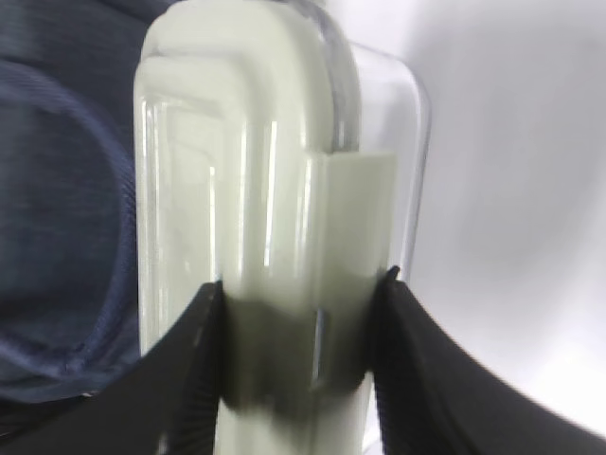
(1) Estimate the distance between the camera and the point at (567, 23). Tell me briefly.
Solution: About 181 millimetres.
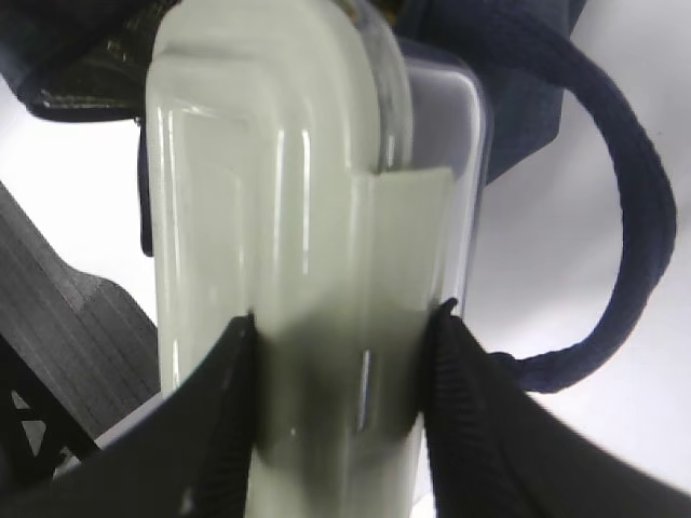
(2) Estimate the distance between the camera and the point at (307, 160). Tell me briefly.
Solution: About 97 millimetres.
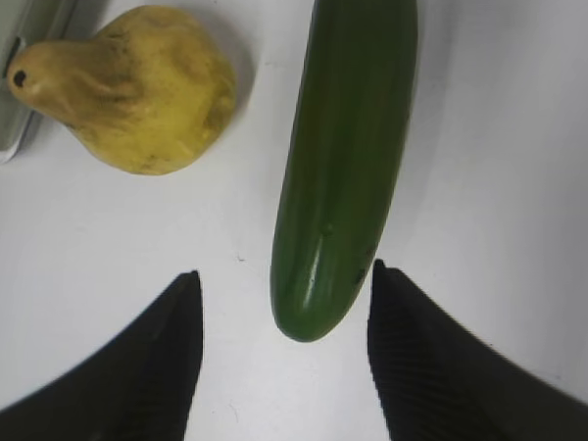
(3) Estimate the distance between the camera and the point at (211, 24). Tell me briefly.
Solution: About 236 millimetres.
